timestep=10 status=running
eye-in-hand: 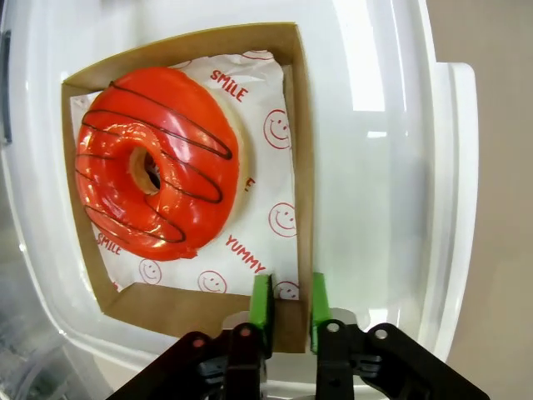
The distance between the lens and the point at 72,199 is 0.143 m.
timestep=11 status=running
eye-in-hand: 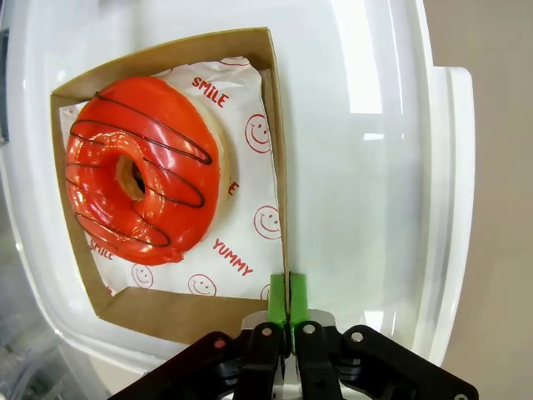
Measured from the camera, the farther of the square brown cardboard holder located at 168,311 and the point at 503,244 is the square brown cardboard holder located at 168,311.
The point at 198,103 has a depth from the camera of 0.125 m.
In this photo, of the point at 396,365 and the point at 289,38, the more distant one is the point at 289,38.
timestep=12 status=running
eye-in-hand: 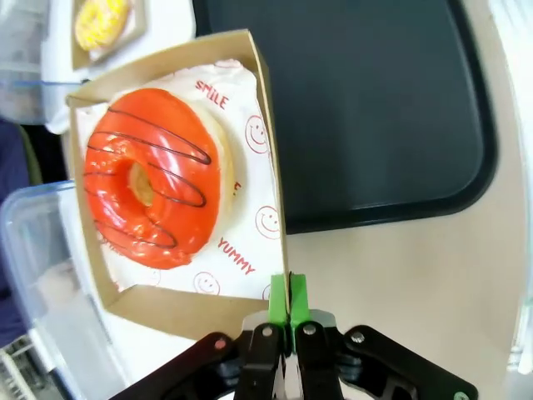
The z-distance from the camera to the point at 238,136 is 0.134 m.
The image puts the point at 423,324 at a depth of 0.270 m.
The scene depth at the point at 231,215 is 0.147 m.
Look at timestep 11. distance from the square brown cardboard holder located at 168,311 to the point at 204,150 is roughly 0.104 m
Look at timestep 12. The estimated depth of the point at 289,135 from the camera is 0.284 m.
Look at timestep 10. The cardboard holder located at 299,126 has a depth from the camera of 0.126 m.
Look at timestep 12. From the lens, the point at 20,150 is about 0.411 m away.
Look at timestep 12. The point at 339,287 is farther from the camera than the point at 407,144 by 0.047 m.
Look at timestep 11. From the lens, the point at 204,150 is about 0.118 m away.
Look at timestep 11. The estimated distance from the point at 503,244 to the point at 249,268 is 0.140 m.
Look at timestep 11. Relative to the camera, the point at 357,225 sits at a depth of 0.139 m.
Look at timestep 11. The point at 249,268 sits 0.160 m from the camera.
